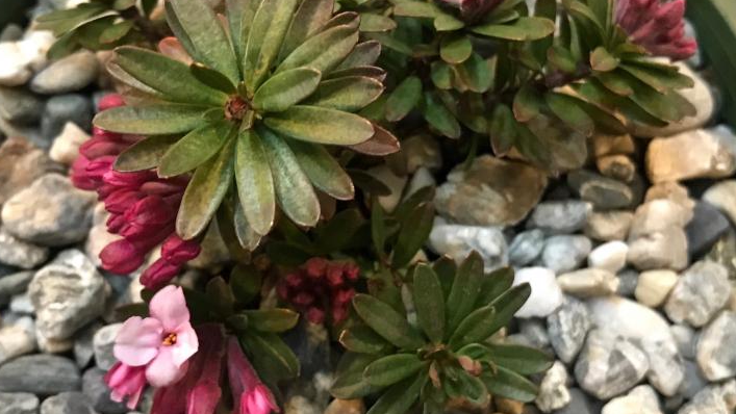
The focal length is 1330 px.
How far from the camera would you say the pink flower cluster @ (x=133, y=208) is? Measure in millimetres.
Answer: About 184 mm
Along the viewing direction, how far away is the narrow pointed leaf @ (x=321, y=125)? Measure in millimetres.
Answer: About 172 mm
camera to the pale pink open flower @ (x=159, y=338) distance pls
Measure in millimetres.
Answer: About 184 mm
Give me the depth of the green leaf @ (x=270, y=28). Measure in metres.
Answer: About 0.177 m
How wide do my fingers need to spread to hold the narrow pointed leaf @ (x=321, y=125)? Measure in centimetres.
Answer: About 0.4 cm
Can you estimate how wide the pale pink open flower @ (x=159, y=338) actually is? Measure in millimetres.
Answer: About 11 mm
